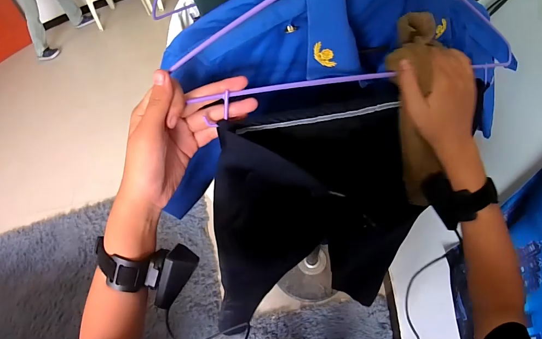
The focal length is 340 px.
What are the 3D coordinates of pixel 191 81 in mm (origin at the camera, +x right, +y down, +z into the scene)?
(-79, -92, 332)

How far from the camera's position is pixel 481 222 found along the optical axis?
317 millimetres

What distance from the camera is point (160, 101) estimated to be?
262 mm

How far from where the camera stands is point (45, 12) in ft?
7.56

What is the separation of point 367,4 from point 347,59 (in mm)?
76

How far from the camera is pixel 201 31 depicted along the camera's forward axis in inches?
12.81

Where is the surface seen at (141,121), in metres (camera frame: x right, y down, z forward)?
(-0.106, -0.042, 0.262)

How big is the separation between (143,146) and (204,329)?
48.66 inches

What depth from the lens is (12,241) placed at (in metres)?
1.54

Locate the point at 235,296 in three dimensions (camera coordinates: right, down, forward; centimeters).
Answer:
(-7.1, 26.7, 67.2)

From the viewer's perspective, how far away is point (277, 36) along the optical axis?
334 mm

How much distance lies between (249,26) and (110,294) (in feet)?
0.97

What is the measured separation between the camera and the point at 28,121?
209.6cm

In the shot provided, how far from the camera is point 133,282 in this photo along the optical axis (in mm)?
291

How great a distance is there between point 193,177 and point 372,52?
285mm

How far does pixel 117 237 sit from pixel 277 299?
1.18 m

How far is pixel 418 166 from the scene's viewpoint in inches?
15.71
